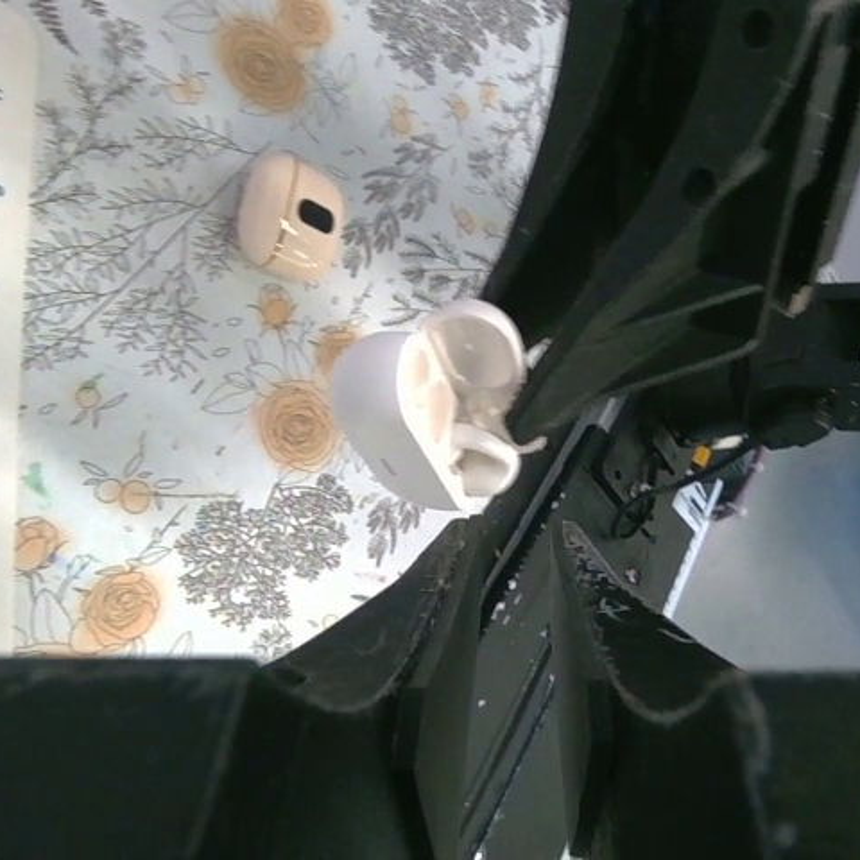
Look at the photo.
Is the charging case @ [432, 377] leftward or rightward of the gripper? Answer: left
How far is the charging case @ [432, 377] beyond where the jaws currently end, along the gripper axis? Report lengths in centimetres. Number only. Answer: 5.1
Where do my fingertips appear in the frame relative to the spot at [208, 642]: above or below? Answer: above
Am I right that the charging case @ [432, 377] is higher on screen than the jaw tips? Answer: yes
